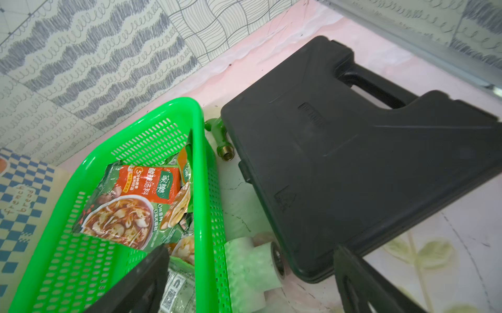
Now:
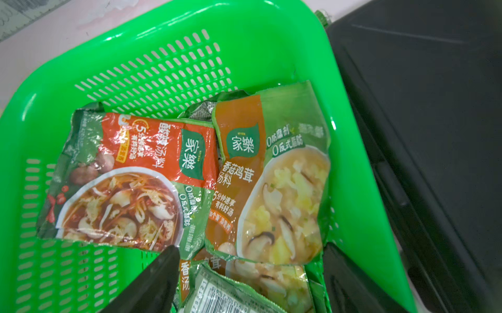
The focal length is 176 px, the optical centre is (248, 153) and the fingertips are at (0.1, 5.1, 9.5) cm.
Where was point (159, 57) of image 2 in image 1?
[149, 133]
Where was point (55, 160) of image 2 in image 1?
[92, 192]
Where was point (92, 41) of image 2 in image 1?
[121, 130]
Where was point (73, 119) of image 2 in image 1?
[106, 169]
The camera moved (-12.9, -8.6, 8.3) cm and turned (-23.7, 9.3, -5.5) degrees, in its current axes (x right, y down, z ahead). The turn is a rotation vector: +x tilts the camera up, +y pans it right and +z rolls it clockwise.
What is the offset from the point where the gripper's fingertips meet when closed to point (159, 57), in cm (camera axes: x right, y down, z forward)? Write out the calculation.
Same point in image 1: (149, 133)
Lens distortion: small
With the camera's turn undone = (149, 133) rotated by (23.7, -9.3, 5.5) degrees = (91, 27)
Disparity in x = 91 - 159 = -68 px
Pixels from centre = 91 - 248 = -157 px
Depth = (focal length × move right - pixels from centre × move ahead) / disparity = (176 × (-12.9) - (-157) × 8.3) / (-68) = (-2270.4 - (-1303.1)) / (-68) = -967.3 / (-68) = 14.2 cm
Right of the camera ≈ -7.2 cm
Down from the camera ≈ -7.2 cm
From the fingertips = (right, down, depth) - fingertips = (-7.2, -7.2, 14.2) - (0.1, 5.1, 9.5) = (-7.3, -12.3, 4.7) cm
Between the fingers? no
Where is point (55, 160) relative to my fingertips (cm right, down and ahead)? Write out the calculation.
Same point in image 1: (92, 192)
Lens distortion: small
With the camera's turn undone = (92, 192) rotated by (23.7, -9.3, 5.5) degrees = (29, 98)
Disparity in y = 98 - 160 = -62 px
Pixels from centre = 98 - 153 = -55 px
Depth = (focal length × move down - pixels from centre × move ahead) / disparity = (176 × (-8.6) - (-55) × 8.3) / (-62) = (-1513.6 - (-456.5)) / (-62) = -1057.1 / (-62) = 17.0 cm
Right of the camera = (x - centre x) × depth / focal length = (55 - 248) × 17.0 / 176 = -18.6 cm
Down from the camera = (y - centre y) × depth / focal length = (160 - 153) × 17.0 / 176 = 0.7 cm
From the fingertips = (right, down, depth) - fingertips = (-18.6, 0.7, 17.0) - (0.1, 5.1, 9.5) = (-18.7, -4.4, 7.5) cm
Between the fingers? no
